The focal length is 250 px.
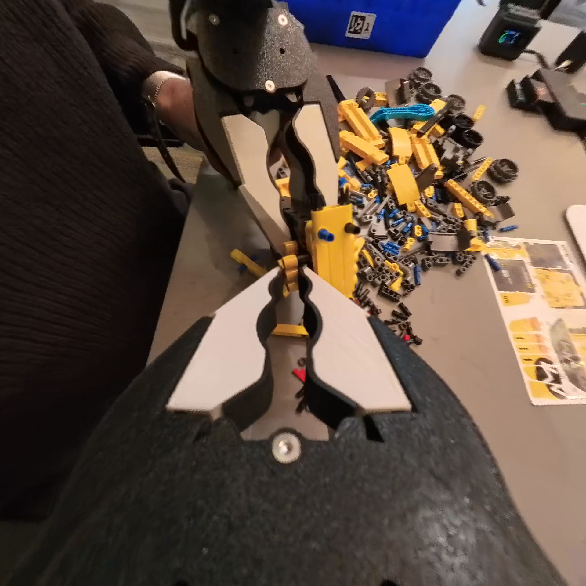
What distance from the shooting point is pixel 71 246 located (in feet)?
0.518

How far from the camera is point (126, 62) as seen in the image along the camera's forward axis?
0.713 ft

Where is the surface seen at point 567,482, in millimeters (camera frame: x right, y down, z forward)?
(239, 165, 214)

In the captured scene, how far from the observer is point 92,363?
0.604ft

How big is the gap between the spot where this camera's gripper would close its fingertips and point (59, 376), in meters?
0.170

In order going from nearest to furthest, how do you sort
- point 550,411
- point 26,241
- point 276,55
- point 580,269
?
1. point 26,241
2. point 276,55
3. point 550,411
4. point 580,269

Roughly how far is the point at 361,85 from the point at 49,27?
1.280 feet

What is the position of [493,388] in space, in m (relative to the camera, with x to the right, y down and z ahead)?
(0.193, 0.092, 0.236)

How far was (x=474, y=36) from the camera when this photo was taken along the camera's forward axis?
49.6cm

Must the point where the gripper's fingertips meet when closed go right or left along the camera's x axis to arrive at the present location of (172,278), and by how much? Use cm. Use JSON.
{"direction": "left", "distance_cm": 11.4}

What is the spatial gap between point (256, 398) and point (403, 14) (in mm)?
584

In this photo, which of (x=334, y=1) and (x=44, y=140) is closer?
(x=44, y=140)

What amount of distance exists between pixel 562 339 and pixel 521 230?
0.141m

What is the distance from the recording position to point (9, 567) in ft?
0.687

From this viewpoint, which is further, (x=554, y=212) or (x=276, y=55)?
(x=554, y=212)

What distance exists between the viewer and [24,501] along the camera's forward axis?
0.712ft

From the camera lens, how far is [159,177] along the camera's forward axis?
0.252 metres

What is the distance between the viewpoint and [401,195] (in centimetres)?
29.4

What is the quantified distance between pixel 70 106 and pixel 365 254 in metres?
0.254

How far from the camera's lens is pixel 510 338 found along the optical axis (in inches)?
10.19

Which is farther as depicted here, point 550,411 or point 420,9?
point 420,9

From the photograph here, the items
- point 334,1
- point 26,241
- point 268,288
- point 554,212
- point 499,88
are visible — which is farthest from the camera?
point 499,88

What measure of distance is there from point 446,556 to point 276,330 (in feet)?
0.608

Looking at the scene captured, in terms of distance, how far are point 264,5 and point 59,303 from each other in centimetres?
22.3

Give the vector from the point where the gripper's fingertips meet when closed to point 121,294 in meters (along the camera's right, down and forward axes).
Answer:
(-0.139, 0.016, 0.046)

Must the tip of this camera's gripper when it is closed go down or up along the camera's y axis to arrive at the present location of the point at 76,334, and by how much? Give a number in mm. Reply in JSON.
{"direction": "down", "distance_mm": 43}

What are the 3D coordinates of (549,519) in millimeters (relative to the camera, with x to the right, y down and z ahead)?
(210, 186, 202)
